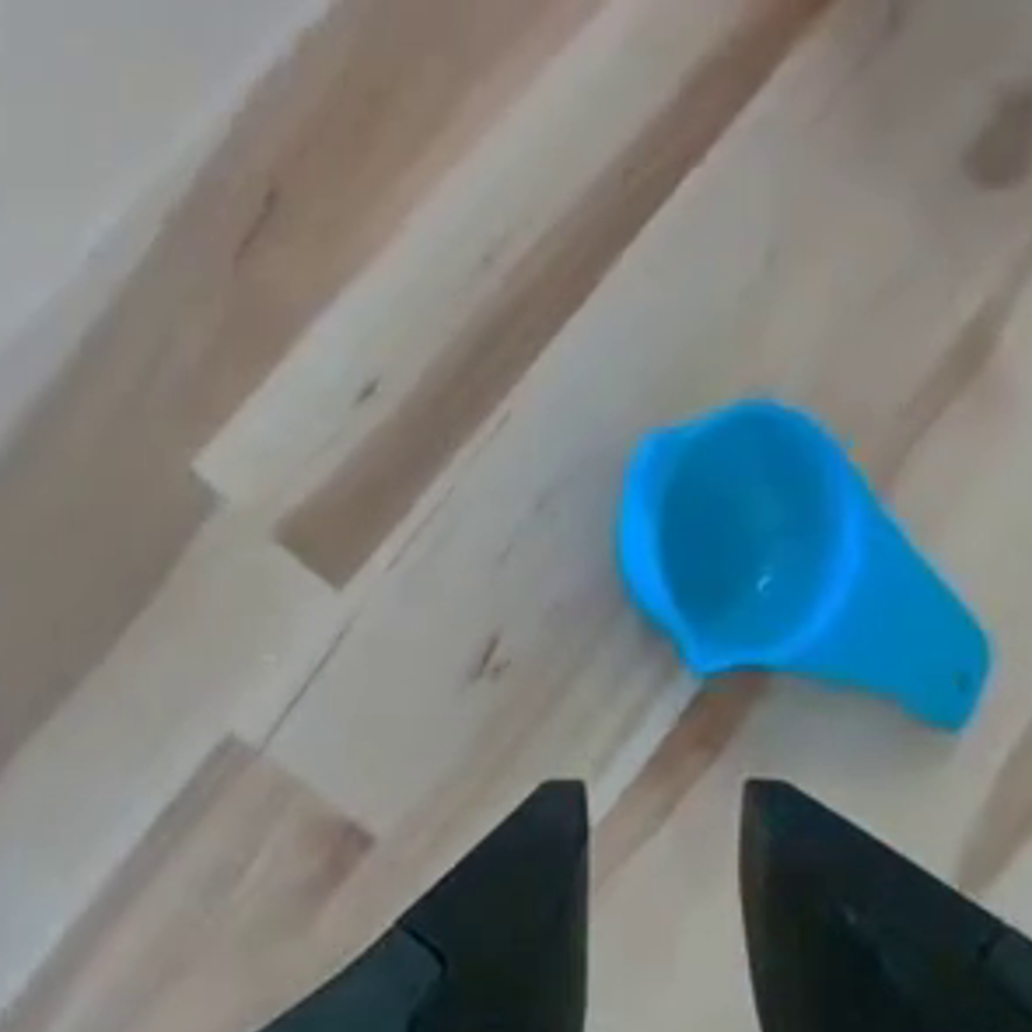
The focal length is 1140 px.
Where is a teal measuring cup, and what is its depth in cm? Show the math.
Location: (760, 575)
Opposite edges: (691, 667), (890, 513)
Size in pixels = sqrt((890 - 691)^2 + (667 - 513)^2) = 252 px
Physical size ≈ 6.5 cm
Distance from the camera = focal length * physical size / size in pixels = 1140 * 6.5 / 252 = 29.4 cm
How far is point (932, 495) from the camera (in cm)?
32.4
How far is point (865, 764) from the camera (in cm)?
32.1
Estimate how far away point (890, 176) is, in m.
0.315
